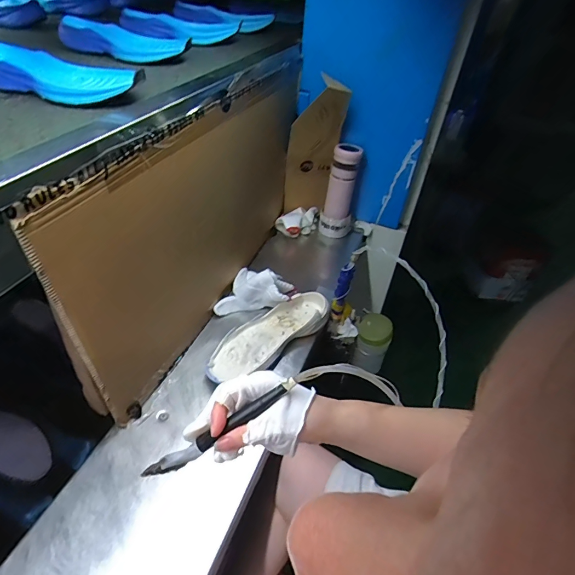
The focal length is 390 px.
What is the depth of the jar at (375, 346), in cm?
88.7
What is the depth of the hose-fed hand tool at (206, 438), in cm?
37.3
